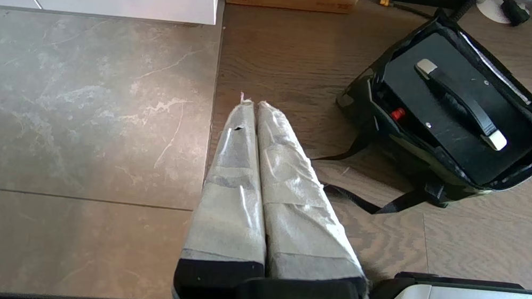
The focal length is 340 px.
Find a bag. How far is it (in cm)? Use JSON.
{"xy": [359, 94], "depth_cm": 63.7}
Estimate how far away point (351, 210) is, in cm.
67.0
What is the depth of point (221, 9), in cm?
82.1
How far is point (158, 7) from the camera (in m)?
0.64
